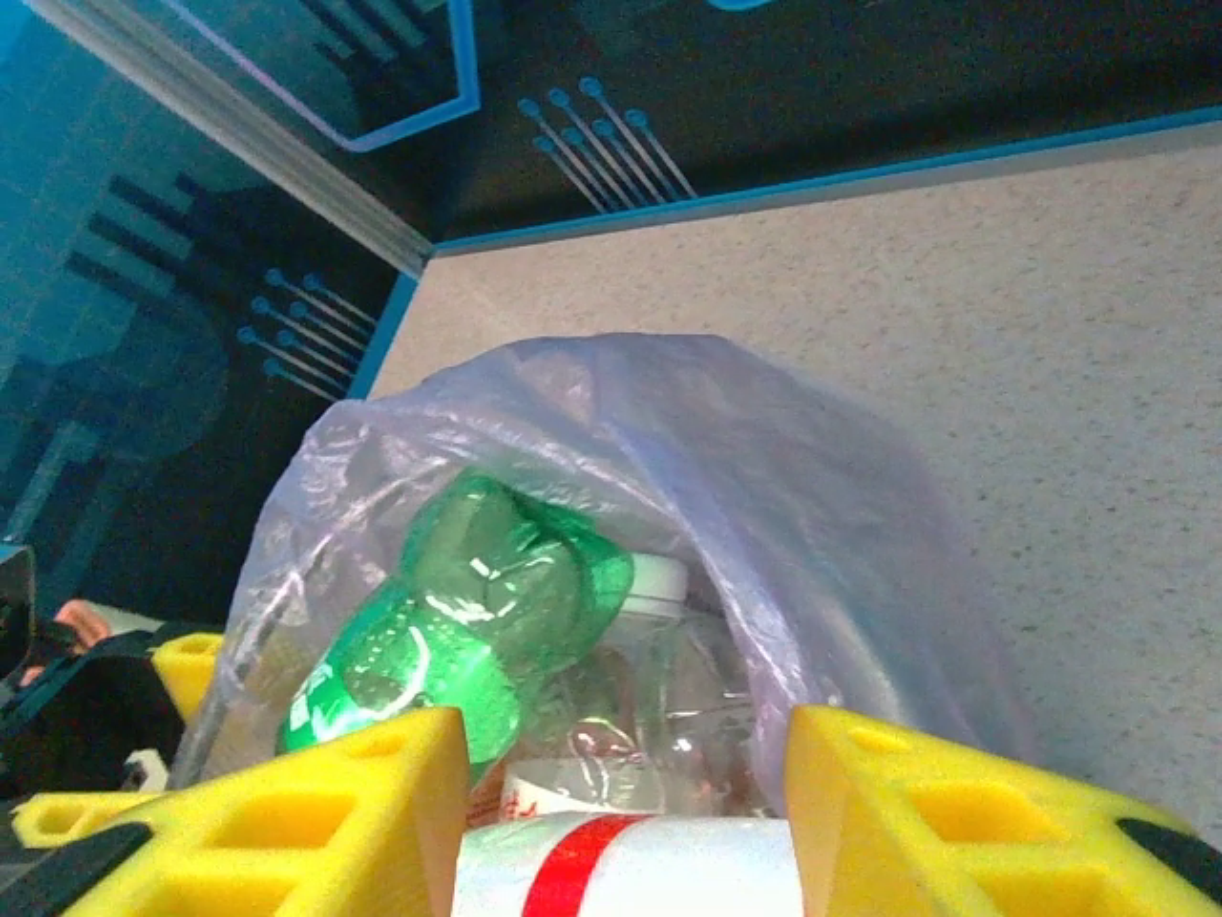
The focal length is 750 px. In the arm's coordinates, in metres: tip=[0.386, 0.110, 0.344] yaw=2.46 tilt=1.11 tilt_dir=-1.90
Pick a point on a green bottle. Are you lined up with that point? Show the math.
Green bottle: at (506, 591)
Spot straight below the gripper: (1053, 856)
Error right in the image ≈ -0.072 m
Error up in the image ≈ 0.054 m
Image right, in the arm's axes = (cos(yaw), sin(yaw)) = (cos(2.46), sin(2.46)) = (-0.777, 0.630)
Image up, in the arm's axes = (-sin(yaw), cos(yaw)) = (-0.630, -0.777)
Move = error right * image right + error up * image up = -0.072 * (-0.777, 0.630) + 0.054 * (-0.630, -0.777) = (0.022, -0.087) m
New position = tip + move = (0.386, 0.110) + (0.022, -0.087) = (0.408, 0.023) m
Distance to move = sqrt(0.022^2 + (-0.087)^2) = 0.090 m
Lined up (within 0.02 m)? 0.090 >= 0.02, so no
